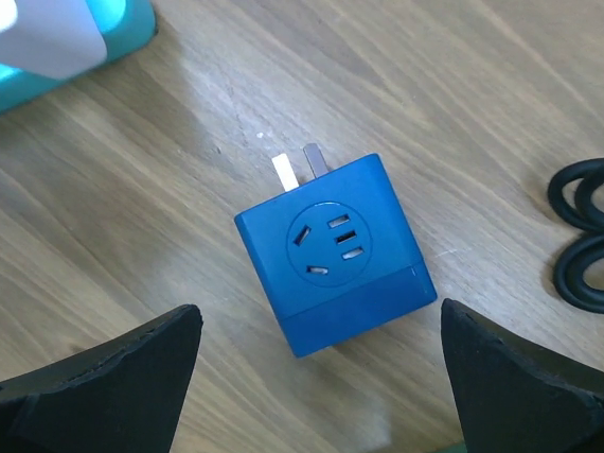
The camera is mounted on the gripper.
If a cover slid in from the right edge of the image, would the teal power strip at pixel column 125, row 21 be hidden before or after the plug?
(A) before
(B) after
(B) after
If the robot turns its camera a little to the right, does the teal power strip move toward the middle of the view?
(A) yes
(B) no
(B) no
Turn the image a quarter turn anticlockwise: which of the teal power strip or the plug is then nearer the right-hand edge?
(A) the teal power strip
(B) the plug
(B) the plug
